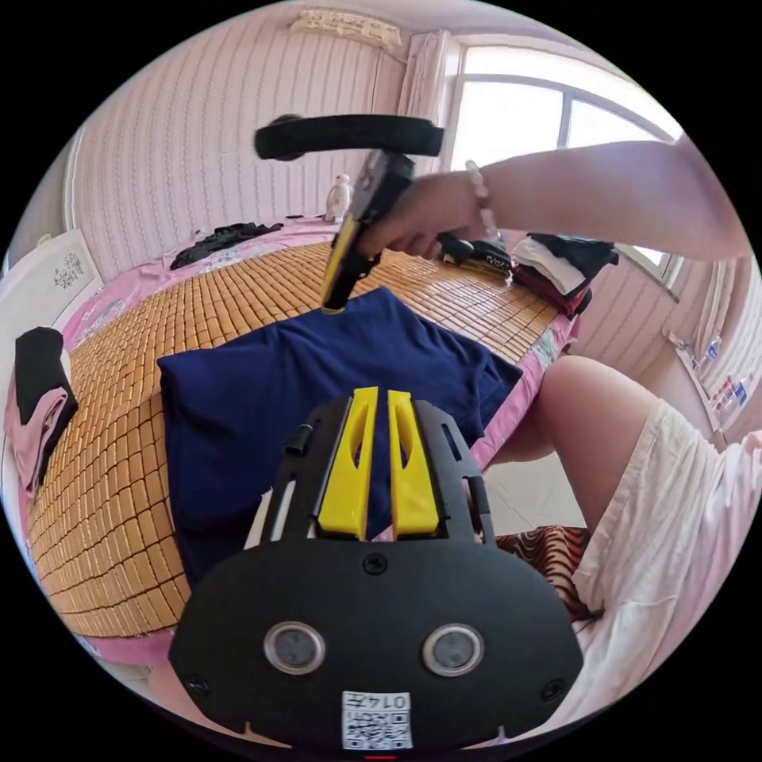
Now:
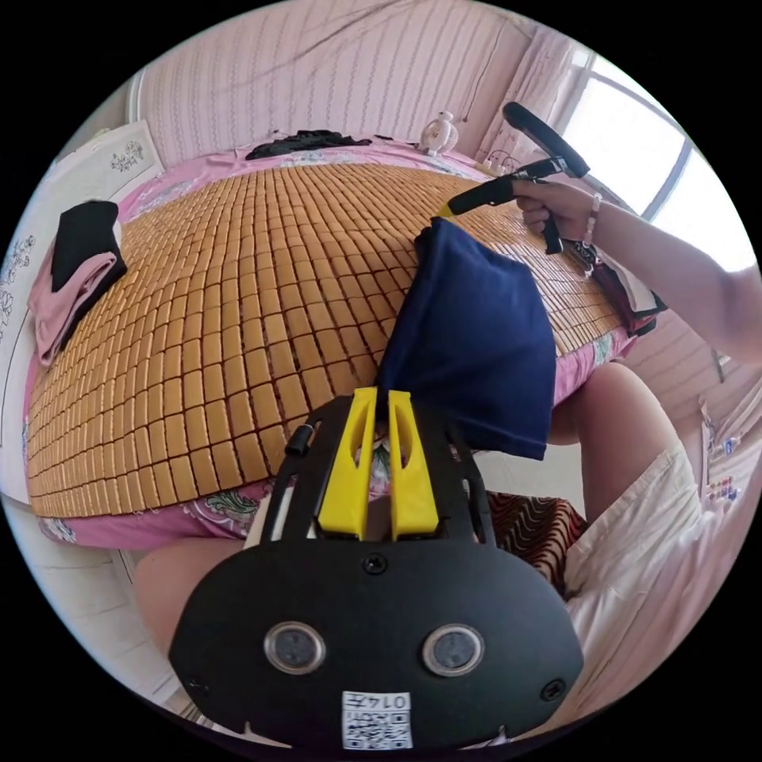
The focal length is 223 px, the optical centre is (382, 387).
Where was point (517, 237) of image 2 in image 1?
[428, 278]
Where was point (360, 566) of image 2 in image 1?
on the gripper
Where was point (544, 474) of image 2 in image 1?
[544, 482]
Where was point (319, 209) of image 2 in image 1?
[230, 316]
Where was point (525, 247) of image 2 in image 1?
[438, 284]
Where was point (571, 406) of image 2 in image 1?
[534, 420]
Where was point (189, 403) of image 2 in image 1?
[147, 539]
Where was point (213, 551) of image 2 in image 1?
hidden
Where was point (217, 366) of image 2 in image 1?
[161, 503]
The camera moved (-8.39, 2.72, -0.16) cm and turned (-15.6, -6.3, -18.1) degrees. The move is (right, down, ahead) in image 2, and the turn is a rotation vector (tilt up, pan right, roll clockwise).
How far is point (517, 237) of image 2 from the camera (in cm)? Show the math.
In image 1: (428, 278)
Lens distortion: too large to triangulate
Estimated depth ≈ 55.3 cm
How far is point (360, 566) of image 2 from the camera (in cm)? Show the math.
In image 1: it moves with the camera, so can't triangulate
Estimated depth ≈ 4.5 cm
